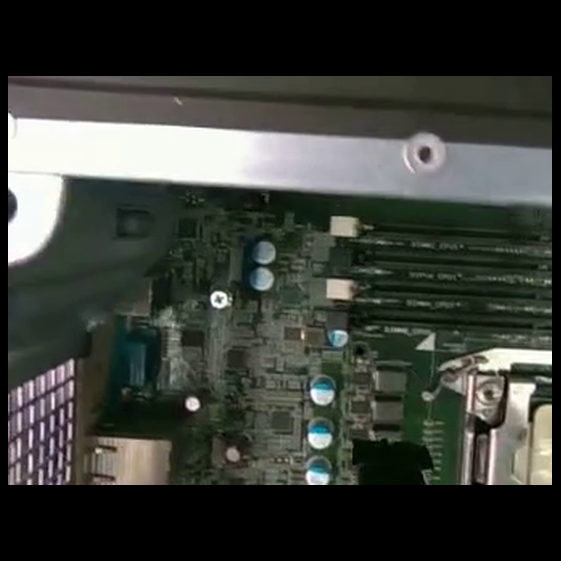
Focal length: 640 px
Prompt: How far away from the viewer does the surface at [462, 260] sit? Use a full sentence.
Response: The surface at [462, 260] sits 8.7 in from the camera.

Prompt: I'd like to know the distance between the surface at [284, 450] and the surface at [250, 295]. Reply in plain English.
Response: Straight-line distance, the surface at [284, 450] to the surface at [250, 295]: 2.2 in.

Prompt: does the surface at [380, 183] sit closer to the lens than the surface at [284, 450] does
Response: yes

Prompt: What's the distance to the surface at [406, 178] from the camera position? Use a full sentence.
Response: The surface at [406, 178] sits 2.9 in from the camera.

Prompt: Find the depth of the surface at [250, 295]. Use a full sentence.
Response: The camera is separated from the surface at [250, 295] by 9.0 in.

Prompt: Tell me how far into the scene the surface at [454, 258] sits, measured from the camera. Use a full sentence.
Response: From the lens, the surface at [454, 258] is about 8.7 in away.

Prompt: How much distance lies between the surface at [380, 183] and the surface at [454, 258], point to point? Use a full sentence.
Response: The distance separating the surface at [380, 183] and the surface at [454, 258] is roughly 6.1 in.

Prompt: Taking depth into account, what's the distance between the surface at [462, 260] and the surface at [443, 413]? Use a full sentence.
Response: In the real scene, the surface at [462, 260] and the surface at [443, 413] are separated by 2.2 in, point to point.

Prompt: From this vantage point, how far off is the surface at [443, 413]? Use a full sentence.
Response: From the viewpoint of this photo, the surface at [443, 413] is 8.9 in away.

